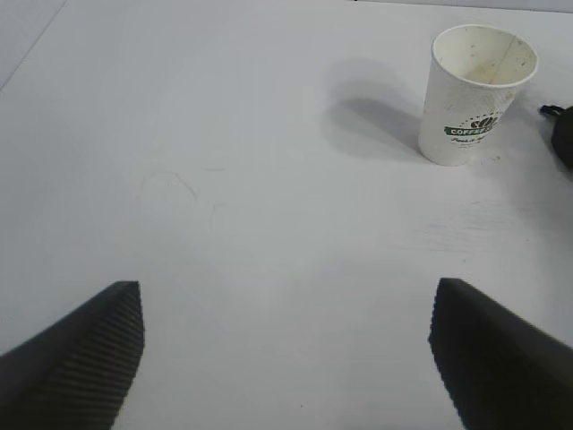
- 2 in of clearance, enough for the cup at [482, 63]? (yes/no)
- no
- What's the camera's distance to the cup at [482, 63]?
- ~44.9 cm
